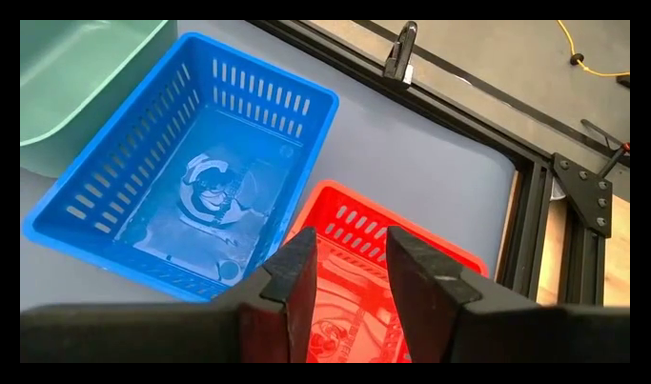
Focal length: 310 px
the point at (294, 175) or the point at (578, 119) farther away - the point at (578, 119)
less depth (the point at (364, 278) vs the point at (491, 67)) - the point at (364, 278)
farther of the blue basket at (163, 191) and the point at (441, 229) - the point at (441, 229)
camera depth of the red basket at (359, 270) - 22.0cm
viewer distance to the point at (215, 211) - 21.6cm
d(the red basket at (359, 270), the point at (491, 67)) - 189.9cm
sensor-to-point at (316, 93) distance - 20.9cm
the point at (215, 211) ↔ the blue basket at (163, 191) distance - 3.8cm
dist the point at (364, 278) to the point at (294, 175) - 8.9cm
